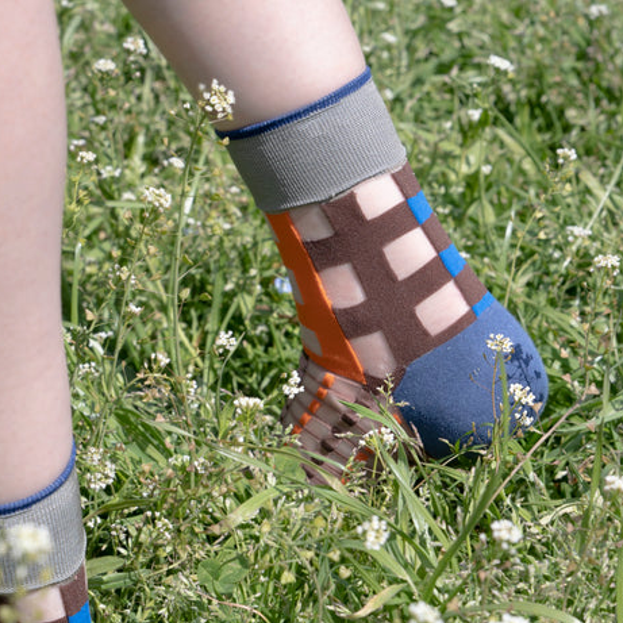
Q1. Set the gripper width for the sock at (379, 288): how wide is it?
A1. approx. 90 mm

